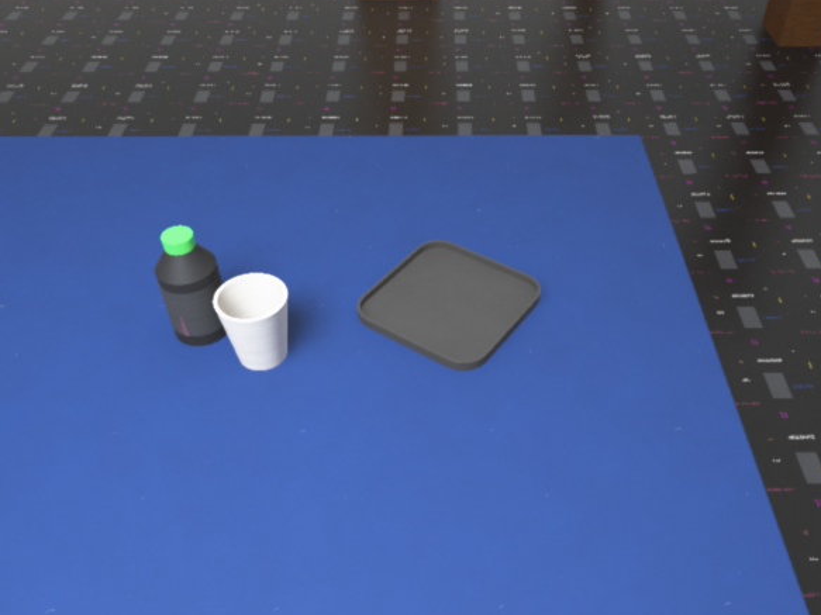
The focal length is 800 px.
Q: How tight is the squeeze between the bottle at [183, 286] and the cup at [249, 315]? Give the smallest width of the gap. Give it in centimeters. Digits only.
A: 1.6
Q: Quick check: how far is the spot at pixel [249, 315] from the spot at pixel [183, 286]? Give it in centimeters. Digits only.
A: 7.7
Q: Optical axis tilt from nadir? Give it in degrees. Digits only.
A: 48
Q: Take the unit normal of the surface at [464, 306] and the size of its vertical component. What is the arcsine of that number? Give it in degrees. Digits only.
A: 90
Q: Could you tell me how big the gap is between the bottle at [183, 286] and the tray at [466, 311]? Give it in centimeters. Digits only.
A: 13.8
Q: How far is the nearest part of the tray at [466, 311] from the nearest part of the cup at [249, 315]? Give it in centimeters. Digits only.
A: 8.3
